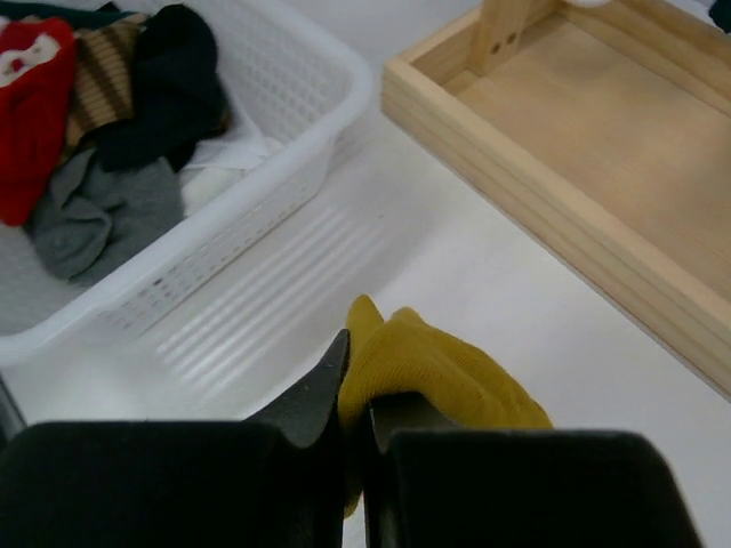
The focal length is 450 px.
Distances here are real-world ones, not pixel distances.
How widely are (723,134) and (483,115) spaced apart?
7.96 inches

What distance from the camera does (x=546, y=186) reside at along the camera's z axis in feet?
0.974

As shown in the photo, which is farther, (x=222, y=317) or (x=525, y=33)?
(x=525, y=33)

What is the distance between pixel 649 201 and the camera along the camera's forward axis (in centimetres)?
34.6

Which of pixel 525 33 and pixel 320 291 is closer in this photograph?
pixel 320 291

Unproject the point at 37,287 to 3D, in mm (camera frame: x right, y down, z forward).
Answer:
(-213, 6, 287)

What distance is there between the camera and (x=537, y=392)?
285mm

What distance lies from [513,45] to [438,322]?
0.906 ft

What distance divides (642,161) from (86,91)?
43.9 centimetres

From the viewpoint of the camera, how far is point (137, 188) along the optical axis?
1.101 feet

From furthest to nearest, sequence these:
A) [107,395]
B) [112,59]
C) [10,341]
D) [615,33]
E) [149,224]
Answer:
[615,33]
[112,59]
[149,224]
[107,395]
[10,341]

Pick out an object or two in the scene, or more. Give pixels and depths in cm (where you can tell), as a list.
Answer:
- mustard sock [440, 370]
- basket [230, 244]: 29.9 cm

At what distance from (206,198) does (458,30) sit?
0.247m

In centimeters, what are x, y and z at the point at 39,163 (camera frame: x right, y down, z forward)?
(-22.9, -8.0, 31.1)

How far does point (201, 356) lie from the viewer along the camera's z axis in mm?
299

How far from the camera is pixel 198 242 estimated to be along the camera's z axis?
22.2cm

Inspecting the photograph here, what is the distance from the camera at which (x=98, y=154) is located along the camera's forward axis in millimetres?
335

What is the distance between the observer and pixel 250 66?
34.5cm
